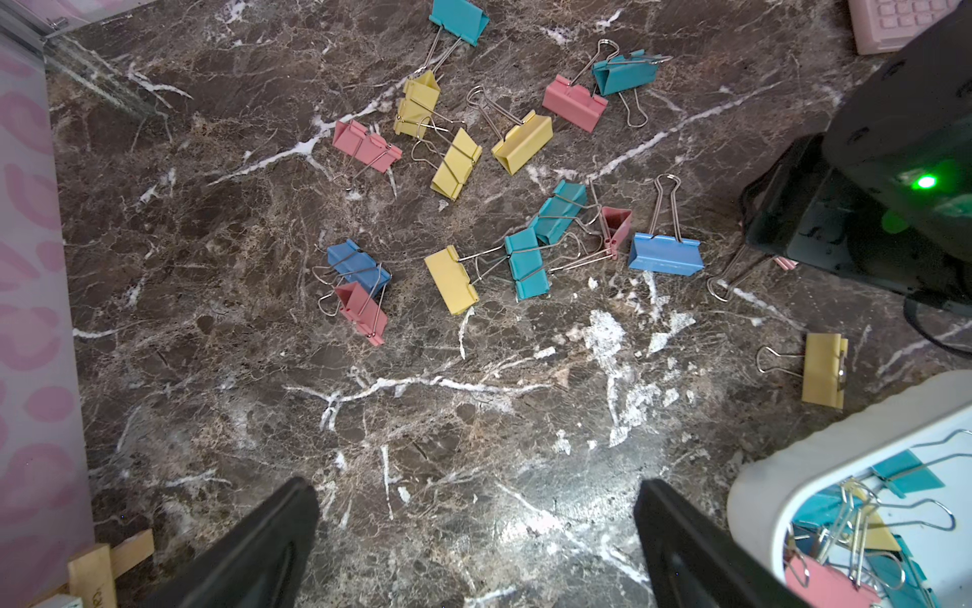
Operator: Which direction would be a mistaken instruction for sliding from the blue binder clip at (659, 254) over to the yellow clip at (447, 271) in this image, right or left?
Robot: right
Operator: Facing the camera, which way do I nudge the yellow clip at (447, 271) so it gets nearer the blue binder clip at (659, 254), my right or left?
Robot: left
Operator: If the photo is rotated 90 degrees clockwise, which ends up farther right: the yellow clip at (447, 271) or the pink clip at (572, 102)?
Robot: the pink clip
